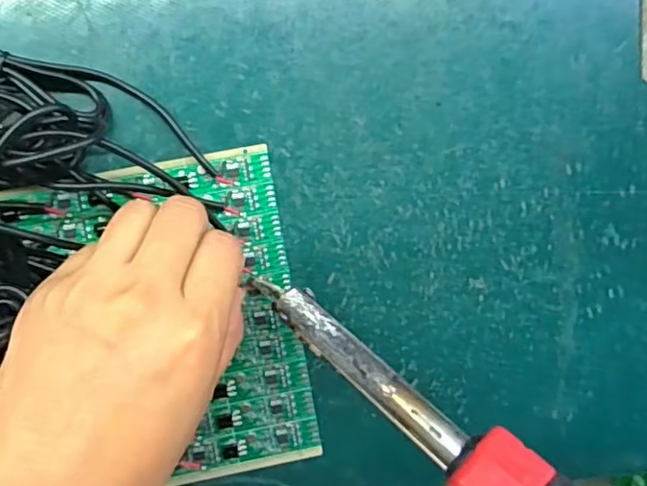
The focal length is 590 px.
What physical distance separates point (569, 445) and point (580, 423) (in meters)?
0.01

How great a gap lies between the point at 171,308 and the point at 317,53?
0.455 ft

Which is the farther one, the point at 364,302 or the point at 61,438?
the point at 364,302

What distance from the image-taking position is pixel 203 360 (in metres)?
0.19

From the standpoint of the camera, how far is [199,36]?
25.6 cm

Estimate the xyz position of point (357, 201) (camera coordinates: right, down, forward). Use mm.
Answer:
(15, -19, 275)

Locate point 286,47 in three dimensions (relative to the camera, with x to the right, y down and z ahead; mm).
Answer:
(-17, -88, 263)

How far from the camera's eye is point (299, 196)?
0.887 ft

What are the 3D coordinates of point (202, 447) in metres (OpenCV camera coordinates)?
(-0.055, 0.091, 0.270)

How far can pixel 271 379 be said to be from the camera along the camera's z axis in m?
0.27

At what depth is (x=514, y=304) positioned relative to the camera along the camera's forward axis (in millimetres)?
290

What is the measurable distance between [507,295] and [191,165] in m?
0.16

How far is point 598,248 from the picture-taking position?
0.967 feet

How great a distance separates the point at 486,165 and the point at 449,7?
0.246 feet

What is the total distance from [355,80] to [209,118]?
6.9 centimetres

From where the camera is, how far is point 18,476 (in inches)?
7.13

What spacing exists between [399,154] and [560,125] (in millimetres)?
77

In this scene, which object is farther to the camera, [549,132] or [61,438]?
[549,132]

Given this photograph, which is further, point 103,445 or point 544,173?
point 544,173

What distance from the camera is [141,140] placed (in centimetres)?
25.6

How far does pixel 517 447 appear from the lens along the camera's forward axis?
208mm
